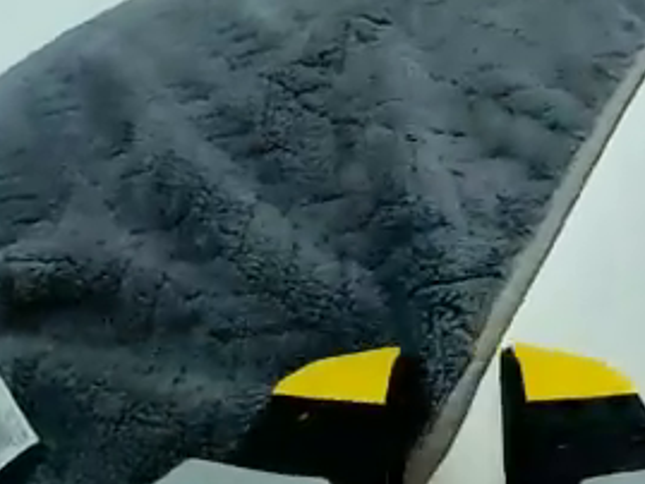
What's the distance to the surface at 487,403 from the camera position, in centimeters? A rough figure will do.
12 cm.
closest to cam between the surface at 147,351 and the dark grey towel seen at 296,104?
The surface at 147,351.
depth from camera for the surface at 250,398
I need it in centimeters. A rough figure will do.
13 cm.
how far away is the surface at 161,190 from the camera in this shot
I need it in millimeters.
186 mm.
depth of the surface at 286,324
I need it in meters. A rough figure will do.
0.14 m.
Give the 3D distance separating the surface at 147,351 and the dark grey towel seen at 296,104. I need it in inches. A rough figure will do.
5 in.
